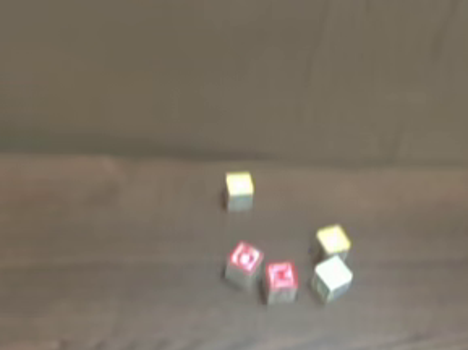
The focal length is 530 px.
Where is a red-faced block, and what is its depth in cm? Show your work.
Pixel: (246, 258)
Edges: (237, 286), (251, 245)
Span in the image = √((251 - 237)² + (286 - 245)²) = 43 px
True span ≈ 4.6 cm
Distance = focal length · true span / span in the image = 530 · 4.6 / 43 = 56.7 cm
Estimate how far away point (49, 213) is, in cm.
60.2
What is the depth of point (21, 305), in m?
0.519
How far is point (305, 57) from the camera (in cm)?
60.2
